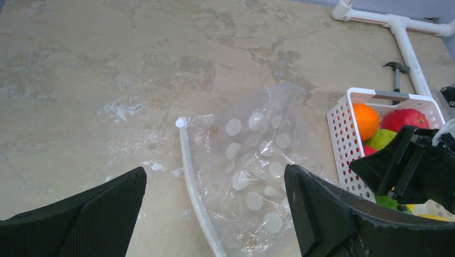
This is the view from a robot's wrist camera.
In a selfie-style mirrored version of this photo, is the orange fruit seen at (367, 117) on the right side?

No

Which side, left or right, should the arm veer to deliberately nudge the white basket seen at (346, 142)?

Right

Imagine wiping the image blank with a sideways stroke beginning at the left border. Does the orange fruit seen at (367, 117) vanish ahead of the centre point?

No

